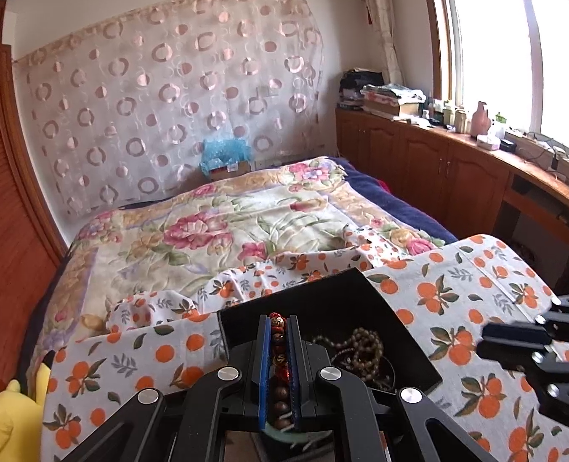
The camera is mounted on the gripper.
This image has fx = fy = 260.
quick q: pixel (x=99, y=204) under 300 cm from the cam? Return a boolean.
True
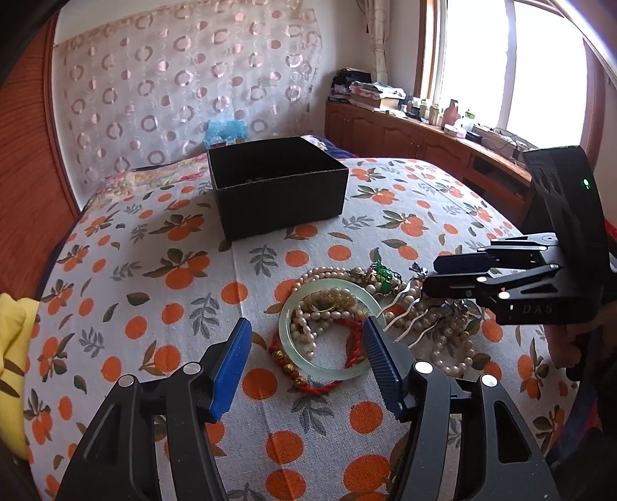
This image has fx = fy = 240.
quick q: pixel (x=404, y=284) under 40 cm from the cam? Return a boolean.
True
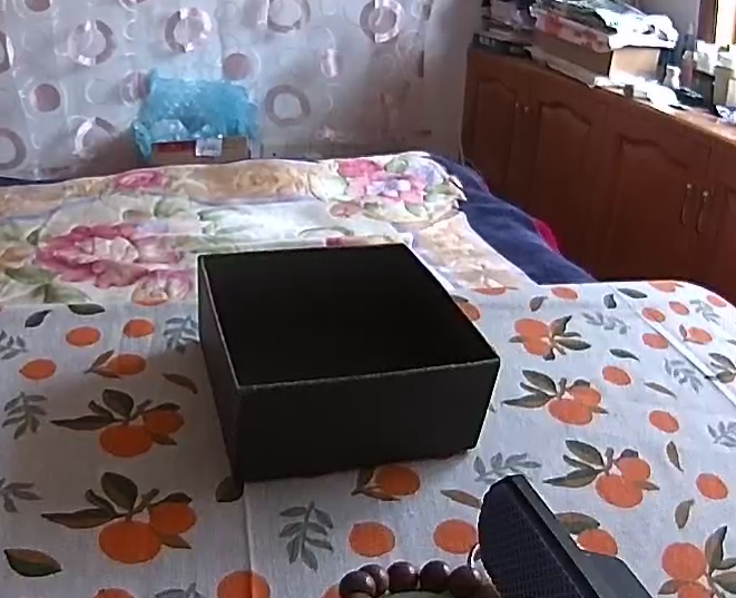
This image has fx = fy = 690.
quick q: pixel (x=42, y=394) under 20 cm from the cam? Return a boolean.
False
